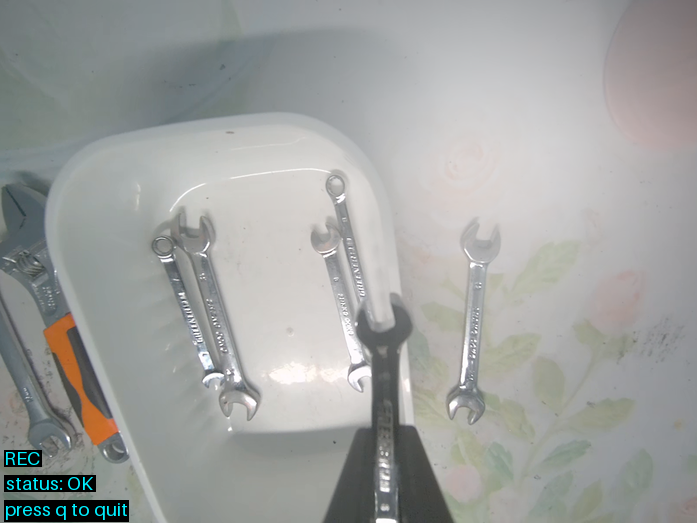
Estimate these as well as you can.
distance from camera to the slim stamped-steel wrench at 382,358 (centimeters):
8.5
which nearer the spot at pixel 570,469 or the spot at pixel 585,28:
spot at pixel 585,28
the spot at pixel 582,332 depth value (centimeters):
20.9
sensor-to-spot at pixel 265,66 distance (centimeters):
19.1
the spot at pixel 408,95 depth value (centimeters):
18.6
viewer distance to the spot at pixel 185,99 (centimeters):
20.1
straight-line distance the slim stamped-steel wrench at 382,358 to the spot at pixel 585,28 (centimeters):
22.6
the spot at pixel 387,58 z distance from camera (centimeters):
18.3
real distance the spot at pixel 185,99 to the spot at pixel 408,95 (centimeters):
14.3
